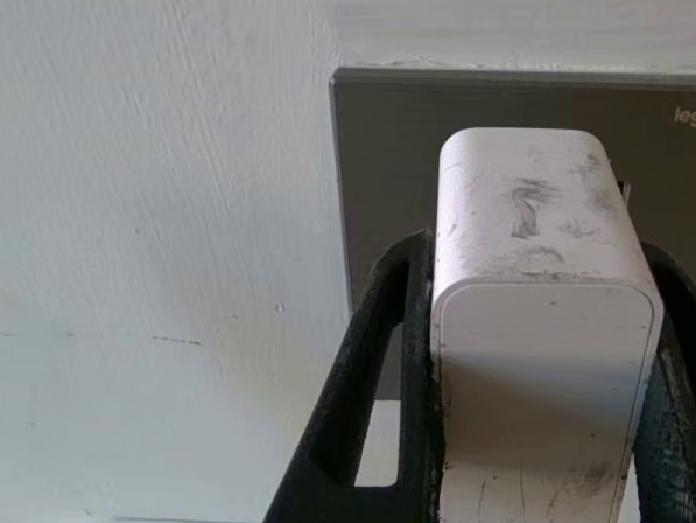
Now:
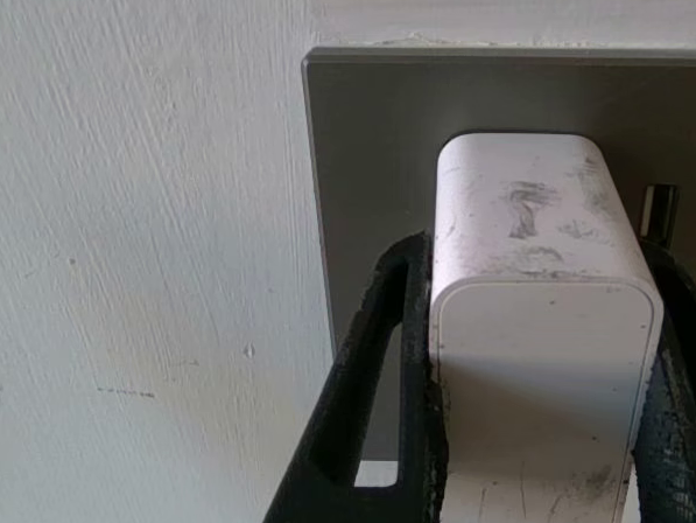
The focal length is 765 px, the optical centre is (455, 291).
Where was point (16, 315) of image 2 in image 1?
[88, 275]
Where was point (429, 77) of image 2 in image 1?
[430, 93]
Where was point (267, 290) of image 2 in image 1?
[296, 258]
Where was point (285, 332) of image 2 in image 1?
[309, 292]
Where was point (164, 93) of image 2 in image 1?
[217, 99]
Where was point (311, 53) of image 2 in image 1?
[337, 72]
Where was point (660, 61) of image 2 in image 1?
[614, 84]
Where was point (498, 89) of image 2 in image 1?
[485, 103]
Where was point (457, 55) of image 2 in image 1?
[452, 76]
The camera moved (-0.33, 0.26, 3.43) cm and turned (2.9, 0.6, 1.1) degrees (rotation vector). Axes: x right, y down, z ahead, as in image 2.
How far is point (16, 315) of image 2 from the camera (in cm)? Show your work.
Same point in image 1: (88, 275)
Lens distortion: small
With the camera's turn undone = (88, 275) rotated by (-2.9, -0.6, -1.1) degrees = (78, 321)
Disparity in x = 78 − 16 = 62 px
Pixels from centre = 78 − 455 = -377 px
Depth = (focal length × move right − pixels from centre × move ahead) ÷ disparity = (765 × (-0.33) − (-377) × 3.43) ÷ 62 = (-252.45 − (-1293.11)) ÷ 62 = 1040.66 ÷ 62 = 16.8 cm
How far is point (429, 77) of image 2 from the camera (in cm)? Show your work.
Same point in image 1: (430, 93)
Lens distortion: small
With the camera's turn undone = (430, 93) rotated by (-2.9, -0.6, -1.1) degrees = (419, 134)
Disparity in y = 134 − 77 = 57 px
Pixels from centre = 134 − 291 = -157 px
Depth = (focal length × move down − pixels from centre × move ahead) ÷ disparity = (765 × 0.26 − (-157) × 3.43) ÷ 57 = (198.9 − (-538.51)) ÷ 57 = 737.41 ÷ 57 = 12.9 cm
